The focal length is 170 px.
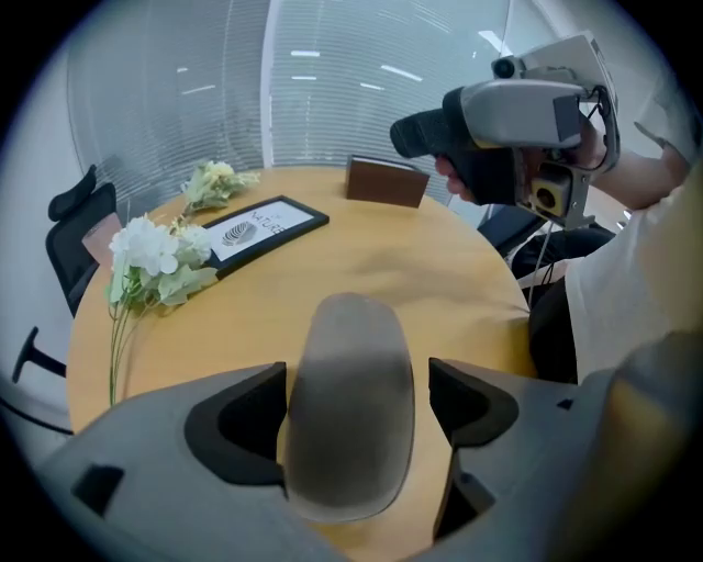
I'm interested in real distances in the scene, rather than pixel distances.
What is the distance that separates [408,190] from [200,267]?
1.447ft

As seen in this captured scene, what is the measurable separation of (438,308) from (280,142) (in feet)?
2.568

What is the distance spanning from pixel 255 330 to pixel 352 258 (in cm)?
15.4

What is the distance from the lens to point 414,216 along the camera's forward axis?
0.375 m

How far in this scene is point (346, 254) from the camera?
0.242 m

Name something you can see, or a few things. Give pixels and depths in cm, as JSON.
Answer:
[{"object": "case", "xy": [350, 385], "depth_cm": 7.9}]

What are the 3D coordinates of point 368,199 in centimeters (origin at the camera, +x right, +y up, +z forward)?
(3.2, 20.4, 38.6)

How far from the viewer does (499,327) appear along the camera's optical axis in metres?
0.187

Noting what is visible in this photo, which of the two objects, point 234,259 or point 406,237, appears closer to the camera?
point 234,259

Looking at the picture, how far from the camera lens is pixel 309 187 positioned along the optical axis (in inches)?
16.46

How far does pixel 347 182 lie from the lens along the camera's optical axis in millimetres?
365

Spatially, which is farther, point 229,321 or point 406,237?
point 406,237

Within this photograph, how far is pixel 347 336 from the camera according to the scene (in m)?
0.099

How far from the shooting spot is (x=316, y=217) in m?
0.278

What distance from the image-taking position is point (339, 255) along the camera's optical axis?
0.238 metres

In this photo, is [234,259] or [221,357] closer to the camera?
[221,357]

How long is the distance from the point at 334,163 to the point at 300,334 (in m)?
0.746

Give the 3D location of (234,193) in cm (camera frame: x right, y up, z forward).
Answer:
(-32.3, 23.5, 35.6)
